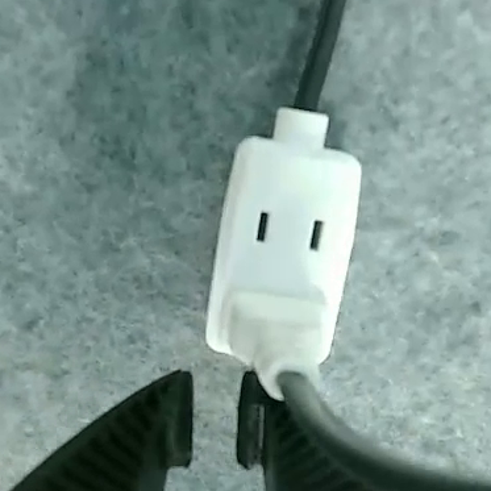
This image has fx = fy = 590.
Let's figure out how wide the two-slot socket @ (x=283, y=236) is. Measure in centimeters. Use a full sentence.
Measured across, the two-slot socket @ (x=283, y=236) comes to 2.9 cm.
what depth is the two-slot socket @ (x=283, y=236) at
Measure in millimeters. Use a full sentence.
In this image, the depth of the two-slot socket @ (x=283, y=236) is roughly 128 mm.
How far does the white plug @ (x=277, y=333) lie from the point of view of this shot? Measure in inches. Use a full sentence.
The white plug @ (x=277, y=333) appears at a camera distance of 4.5 in.
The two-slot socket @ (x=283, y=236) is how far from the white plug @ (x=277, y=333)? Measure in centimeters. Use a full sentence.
The white plug @ (x=277, y=333) and the two-slot socket @ (x=283, y=236) are 2.4 cm apart.
